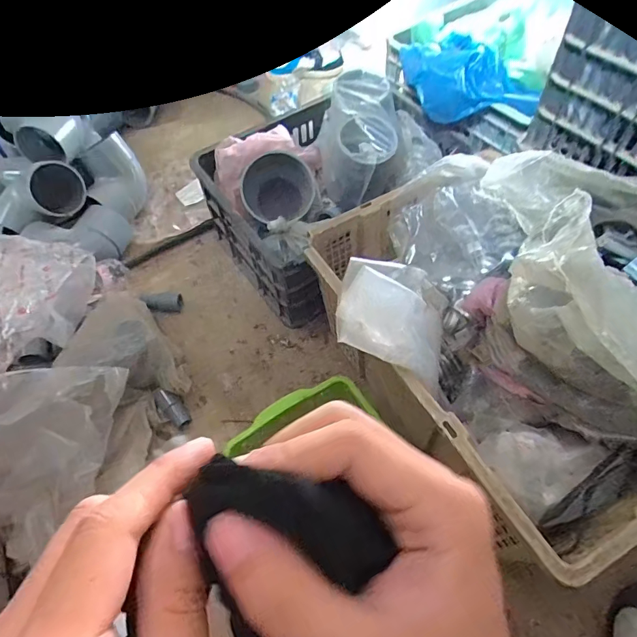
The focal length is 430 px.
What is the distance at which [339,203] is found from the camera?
0.799 m

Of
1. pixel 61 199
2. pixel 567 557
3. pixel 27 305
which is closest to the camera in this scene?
pixel 567 557

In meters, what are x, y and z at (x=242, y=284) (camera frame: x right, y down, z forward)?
(-0.152, -0.067, 0.862)

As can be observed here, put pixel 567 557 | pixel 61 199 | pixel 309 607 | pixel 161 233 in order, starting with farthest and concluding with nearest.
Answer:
pixel 161 233, pixel 61 199, pixel 567 557, pixel 309 607

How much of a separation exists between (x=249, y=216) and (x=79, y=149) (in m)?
0.408

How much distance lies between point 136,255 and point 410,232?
1.854ft

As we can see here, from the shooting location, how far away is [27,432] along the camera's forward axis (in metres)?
0.578

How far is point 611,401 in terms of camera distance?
16.01 inches

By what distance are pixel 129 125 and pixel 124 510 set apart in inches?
45.89

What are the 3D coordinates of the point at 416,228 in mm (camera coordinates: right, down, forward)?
(143, -130, 625)

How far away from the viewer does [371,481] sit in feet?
0.442

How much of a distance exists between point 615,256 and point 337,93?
51.9cm

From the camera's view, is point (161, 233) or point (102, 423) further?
point (161, 233)

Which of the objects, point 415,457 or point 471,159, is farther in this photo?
point 471,159

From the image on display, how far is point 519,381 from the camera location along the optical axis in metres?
0.480

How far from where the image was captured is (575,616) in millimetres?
557

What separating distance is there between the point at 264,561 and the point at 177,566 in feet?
0.090

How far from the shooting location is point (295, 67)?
1186 millimetres

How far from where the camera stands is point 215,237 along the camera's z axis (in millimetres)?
917

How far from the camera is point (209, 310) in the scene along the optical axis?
84.5 centimetres

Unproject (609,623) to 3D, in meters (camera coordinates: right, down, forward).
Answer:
(0.373, 0.390, 0.551)

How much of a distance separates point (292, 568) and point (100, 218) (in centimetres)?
86.4

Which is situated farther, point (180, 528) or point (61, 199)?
point (61, 199)
